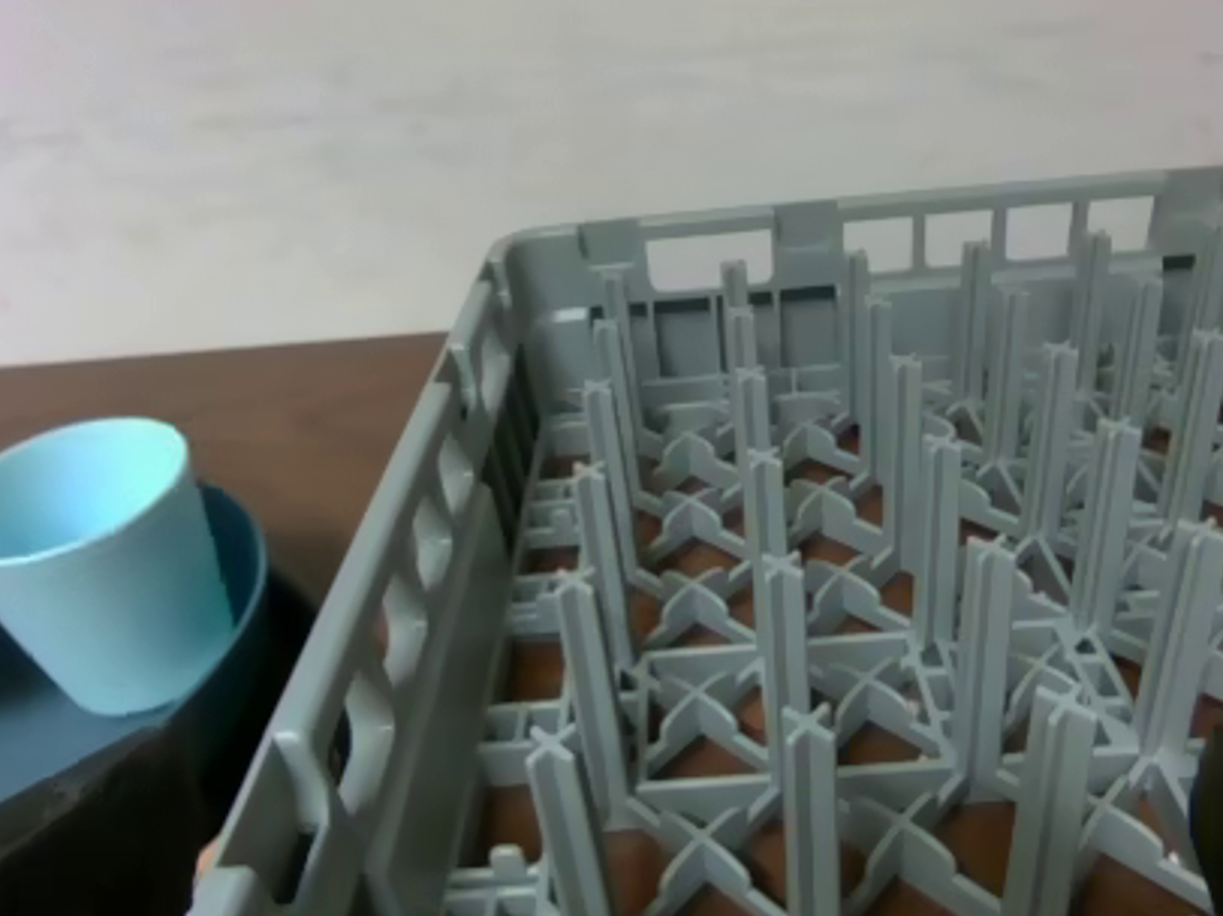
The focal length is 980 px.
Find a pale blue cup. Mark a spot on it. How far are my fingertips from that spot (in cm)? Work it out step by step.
Where the fingertips would meet: pixel (694, 806), depth ≈ 9.5 cm
Pale blue cup: pixel (106, 486), depth ≈ 34.4 cm
Forward = object depth − fingertip depth = 34.4 − 9.5 = 24.9 cm
Right of the fingertips ≈ -20.8 cm
Down from the fingertips ≈ -2.1 cm
Straight-line distance = √(forward² + right² + down²) = √(24.9² + (-20.8)² + (-2.1)²) = 32.5 cm
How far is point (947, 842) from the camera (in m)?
0.271
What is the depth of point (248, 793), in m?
0.186
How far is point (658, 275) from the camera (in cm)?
50.3
